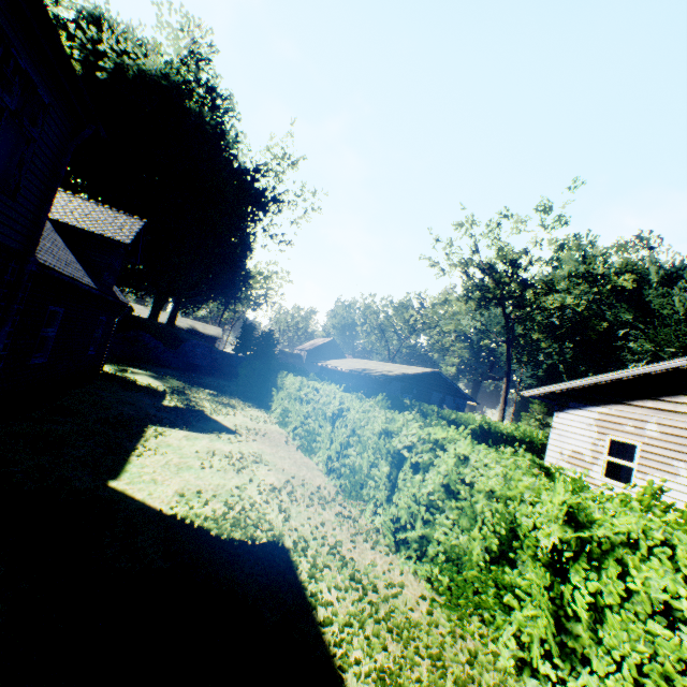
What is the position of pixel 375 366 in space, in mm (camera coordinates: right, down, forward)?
(3800, 2769, 41219)

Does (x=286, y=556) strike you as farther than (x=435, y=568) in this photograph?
No

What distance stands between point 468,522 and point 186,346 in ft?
96.1

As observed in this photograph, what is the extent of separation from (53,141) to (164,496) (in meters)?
7.46

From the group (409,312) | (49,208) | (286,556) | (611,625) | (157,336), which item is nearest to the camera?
(611,625)

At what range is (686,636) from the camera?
2.94 m

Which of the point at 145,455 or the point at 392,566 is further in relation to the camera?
the point at 145,455

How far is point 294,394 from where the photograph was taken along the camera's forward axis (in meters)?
14.9

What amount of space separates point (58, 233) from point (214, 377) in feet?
57.4

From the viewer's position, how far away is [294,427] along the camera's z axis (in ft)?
47.9

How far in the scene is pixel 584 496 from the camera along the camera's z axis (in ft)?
13.4

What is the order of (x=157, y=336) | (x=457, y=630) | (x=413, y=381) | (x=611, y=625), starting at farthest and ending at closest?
(x=413, y=381)
(x=157, y=336)
(x=457, y=630)
(x=611, y=625)

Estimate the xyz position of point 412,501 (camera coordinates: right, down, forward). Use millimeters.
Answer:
(1256, 2872, 6230)

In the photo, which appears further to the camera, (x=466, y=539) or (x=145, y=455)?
(x=145, y=455)

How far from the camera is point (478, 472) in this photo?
570 centimetres

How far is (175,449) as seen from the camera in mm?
8672

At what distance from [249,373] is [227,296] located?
4290cm

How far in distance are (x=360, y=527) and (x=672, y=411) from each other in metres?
11.0

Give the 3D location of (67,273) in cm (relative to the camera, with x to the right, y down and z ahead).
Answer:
(-723, -184, 898)

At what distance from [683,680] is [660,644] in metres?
0.22

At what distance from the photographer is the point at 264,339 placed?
3059 centimetres

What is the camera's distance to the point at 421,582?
5.49 meters

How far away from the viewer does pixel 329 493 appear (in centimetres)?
836
